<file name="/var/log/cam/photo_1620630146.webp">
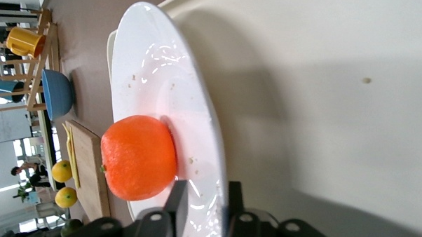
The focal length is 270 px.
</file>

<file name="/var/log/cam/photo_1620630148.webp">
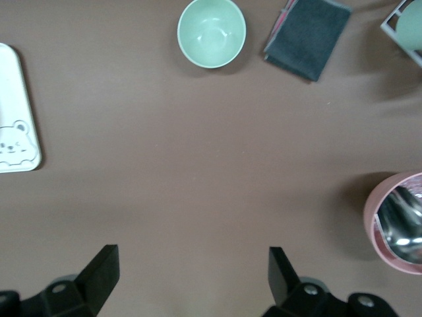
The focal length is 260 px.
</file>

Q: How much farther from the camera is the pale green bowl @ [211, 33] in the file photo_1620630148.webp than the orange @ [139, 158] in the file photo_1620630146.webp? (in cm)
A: 27.7 centimetres
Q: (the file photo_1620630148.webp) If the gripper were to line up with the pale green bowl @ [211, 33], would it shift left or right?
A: right
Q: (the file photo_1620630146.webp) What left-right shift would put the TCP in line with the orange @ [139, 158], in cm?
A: left by 5.5 centimetres
